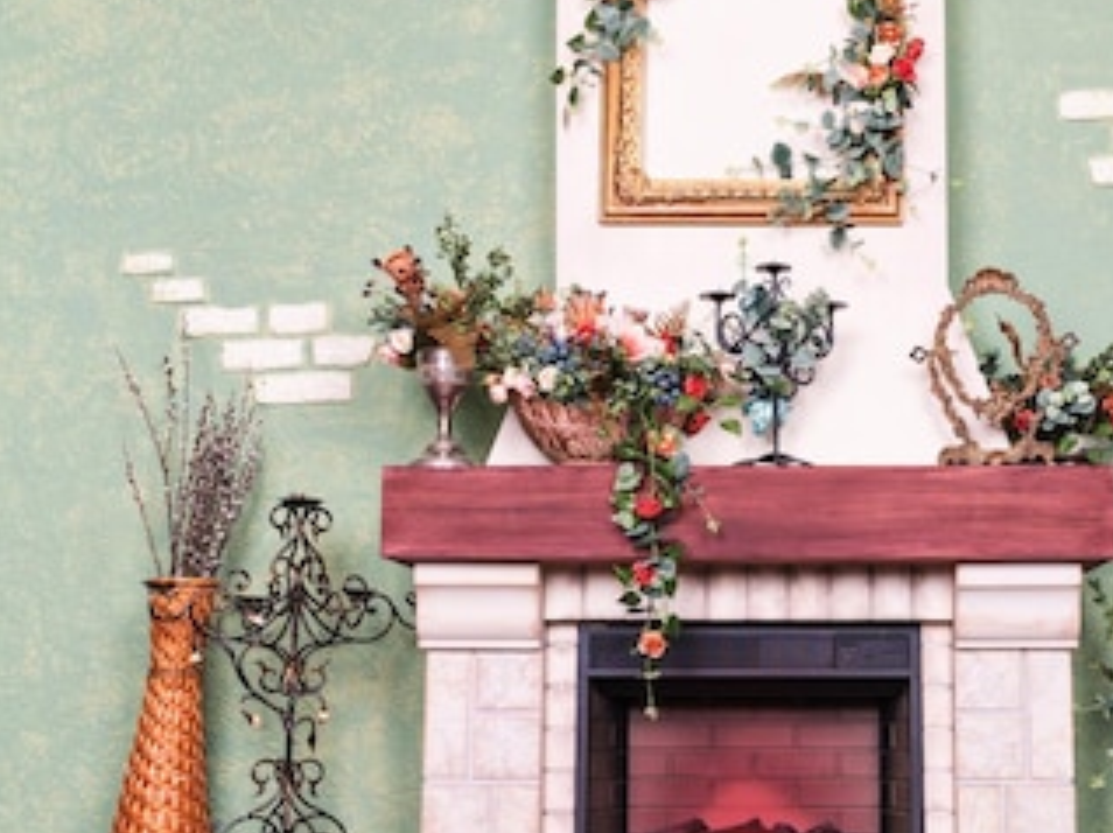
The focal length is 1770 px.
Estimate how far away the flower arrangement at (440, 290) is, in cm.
325.0
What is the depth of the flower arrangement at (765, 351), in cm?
320.5
